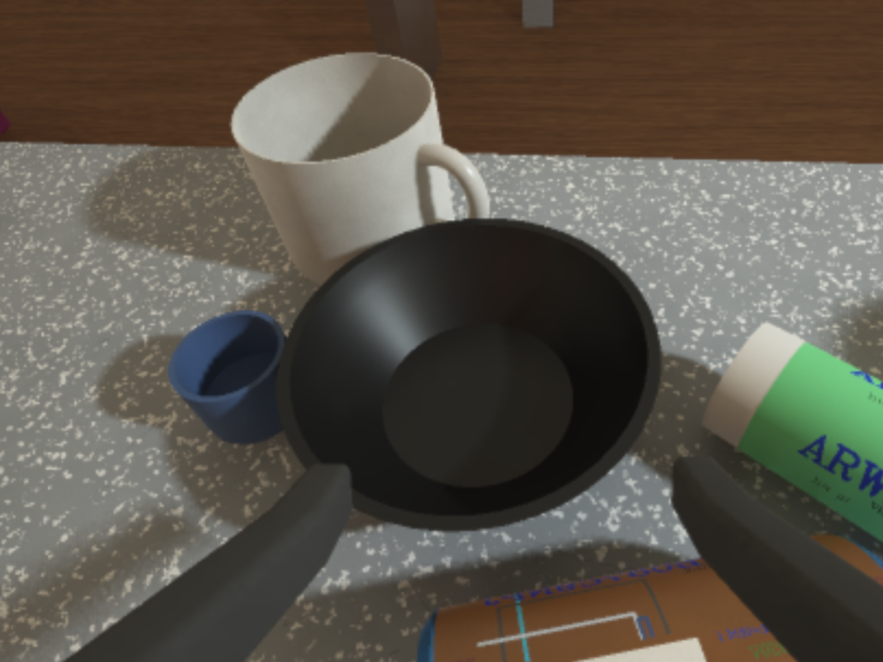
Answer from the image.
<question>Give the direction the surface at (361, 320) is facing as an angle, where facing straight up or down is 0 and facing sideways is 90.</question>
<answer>54 degrees.</answer>
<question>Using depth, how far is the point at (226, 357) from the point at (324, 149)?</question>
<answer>13.5 centimeters.</answer>
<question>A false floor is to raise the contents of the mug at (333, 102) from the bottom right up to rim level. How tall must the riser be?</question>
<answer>7.6 centimeters.</answer>
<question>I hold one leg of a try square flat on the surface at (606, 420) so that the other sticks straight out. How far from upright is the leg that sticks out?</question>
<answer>54 degrees.</answer>
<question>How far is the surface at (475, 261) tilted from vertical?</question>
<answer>35 degrees.</answer>
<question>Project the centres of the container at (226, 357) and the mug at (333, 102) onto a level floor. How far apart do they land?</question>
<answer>11.5 centimeters.</answer>
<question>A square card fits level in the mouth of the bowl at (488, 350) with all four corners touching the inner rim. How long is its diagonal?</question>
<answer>13.3 centimeters.</answer>
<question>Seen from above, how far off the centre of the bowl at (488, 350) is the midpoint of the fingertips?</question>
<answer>9.0 centimeters.</answer>
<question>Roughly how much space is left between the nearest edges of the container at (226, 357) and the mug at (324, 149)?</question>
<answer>4.6 centimeters.</answer>
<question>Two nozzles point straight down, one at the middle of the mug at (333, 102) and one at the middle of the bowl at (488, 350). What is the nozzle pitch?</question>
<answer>13.3 centimeters.</answer>
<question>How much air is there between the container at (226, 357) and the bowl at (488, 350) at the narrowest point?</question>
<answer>0.9 centimeters.</answer>
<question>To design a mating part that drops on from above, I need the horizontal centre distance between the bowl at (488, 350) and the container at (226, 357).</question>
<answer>9.9 centimeters.</answer>
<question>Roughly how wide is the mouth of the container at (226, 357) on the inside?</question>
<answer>4.1 centimeters.</answer>
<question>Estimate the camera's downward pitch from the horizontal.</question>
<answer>50 degrees.</answer>
